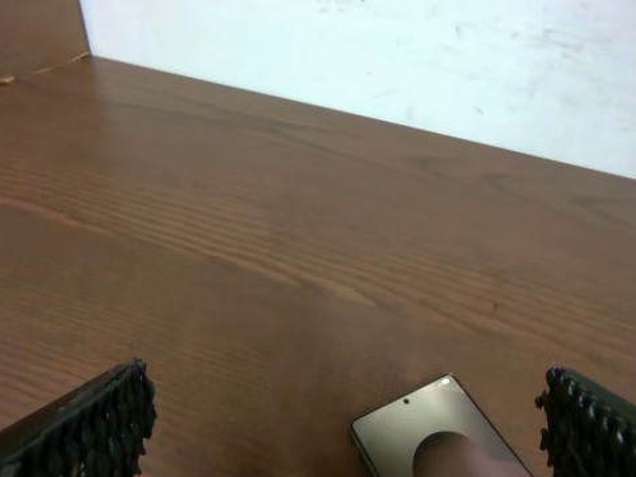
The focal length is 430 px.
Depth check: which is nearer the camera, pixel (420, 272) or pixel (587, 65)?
pixel (420, 272)
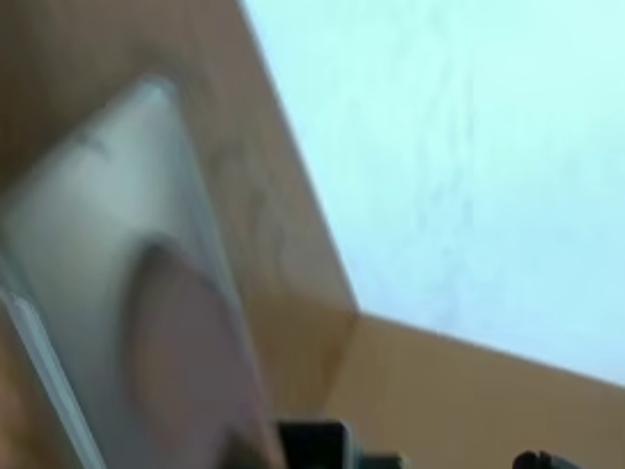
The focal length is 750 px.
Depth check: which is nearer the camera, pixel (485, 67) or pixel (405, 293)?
pixel (485, 67)
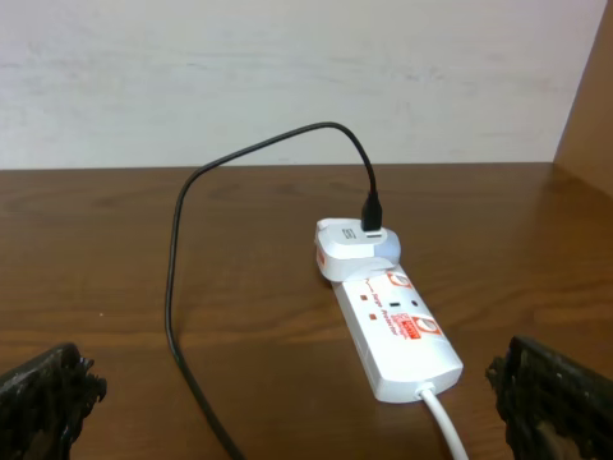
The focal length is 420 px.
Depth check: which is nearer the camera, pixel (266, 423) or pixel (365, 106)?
pixel (266, 423)
